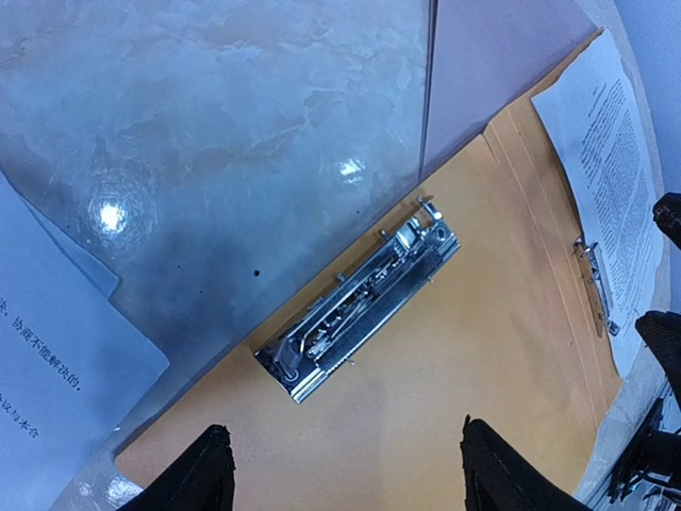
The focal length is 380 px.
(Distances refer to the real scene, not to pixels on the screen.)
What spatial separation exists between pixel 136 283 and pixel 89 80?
0.075 meters

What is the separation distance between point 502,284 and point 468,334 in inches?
1.43

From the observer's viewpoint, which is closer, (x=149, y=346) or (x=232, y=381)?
(x=149, y=346)

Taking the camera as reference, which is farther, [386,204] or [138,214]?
[386,204]

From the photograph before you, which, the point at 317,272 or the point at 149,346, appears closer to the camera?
the point at 149,346

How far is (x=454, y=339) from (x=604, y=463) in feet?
1.151

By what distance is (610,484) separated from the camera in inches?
13.33

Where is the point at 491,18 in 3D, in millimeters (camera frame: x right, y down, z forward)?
(98, -155, 199)

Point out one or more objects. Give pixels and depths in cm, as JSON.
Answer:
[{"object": "metal clip", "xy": [362, 303], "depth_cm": 14.4}]

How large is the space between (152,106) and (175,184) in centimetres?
3.0

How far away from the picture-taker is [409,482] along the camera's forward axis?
167 mm

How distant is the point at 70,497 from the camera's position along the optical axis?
9.5cm

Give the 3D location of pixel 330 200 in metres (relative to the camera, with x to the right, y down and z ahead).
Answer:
(-0.004, -0.022, 0.148)

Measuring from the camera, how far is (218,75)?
0.125 metres

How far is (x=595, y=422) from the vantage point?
0.915ft

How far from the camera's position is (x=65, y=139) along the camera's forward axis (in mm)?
100

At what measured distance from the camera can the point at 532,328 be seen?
0.211 metres

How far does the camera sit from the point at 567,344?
236mm
